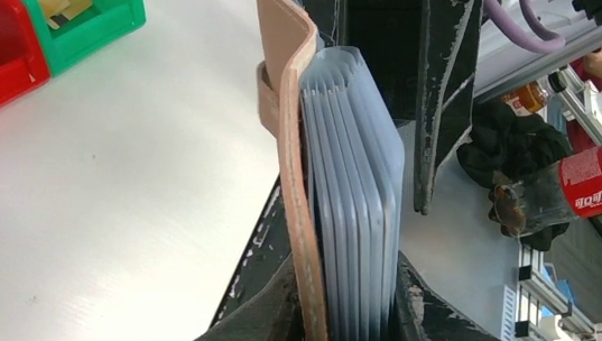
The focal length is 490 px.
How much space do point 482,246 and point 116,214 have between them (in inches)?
23.84

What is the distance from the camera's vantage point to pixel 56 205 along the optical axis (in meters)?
0.433

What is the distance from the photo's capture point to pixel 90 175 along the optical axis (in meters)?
0.458

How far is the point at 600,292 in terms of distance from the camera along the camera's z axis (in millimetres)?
3038

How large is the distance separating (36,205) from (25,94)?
100 mm

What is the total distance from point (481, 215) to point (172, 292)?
586 mm

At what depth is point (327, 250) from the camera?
84mm

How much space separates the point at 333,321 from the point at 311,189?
2.7cm

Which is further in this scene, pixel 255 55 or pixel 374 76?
pixel 255 55

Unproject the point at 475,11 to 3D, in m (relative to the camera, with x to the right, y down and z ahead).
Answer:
(0.067, -0.061, 0.183)

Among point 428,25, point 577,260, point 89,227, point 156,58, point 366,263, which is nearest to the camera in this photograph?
point 366,263

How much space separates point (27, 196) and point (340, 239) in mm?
411

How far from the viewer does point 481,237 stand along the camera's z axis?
82.0 centimetres

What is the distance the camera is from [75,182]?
449mm

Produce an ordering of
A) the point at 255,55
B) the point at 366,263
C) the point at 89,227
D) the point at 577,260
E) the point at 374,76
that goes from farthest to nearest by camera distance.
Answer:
the point at 577,260
the point at 255,55
the point at 89,227
the point at 374,76
the point at 366,263

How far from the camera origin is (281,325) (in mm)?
87

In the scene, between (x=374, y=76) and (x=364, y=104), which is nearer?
(x=364, y=104)

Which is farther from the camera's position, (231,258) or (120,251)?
(231,258)

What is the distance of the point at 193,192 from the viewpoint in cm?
51.4

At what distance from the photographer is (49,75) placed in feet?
1.449

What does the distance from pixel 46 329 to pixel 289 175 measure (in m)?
0.387

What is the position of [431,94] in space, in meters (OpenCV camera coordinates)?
(0.044, -0.026, 0.163)

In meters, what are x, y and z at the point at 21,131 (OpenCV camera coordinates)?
(-0.234, -0.032, 0.438)
